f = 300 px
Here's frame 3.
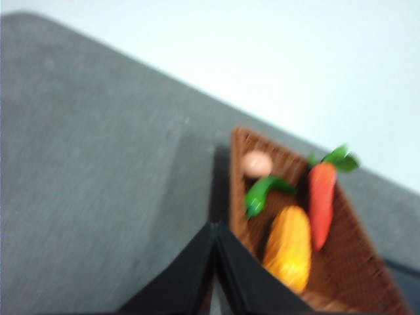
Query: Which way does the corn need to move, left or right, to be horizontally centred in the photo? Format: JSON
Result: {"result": "left"}
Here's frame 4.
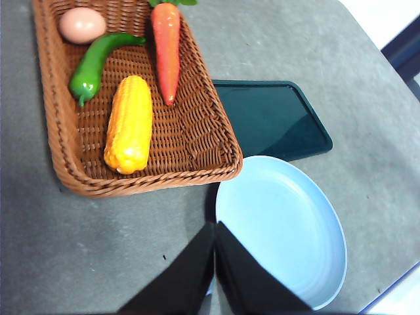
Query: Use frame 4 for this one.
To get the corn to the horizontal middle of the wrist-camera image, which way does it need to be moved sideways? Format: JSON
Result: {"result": "right"}
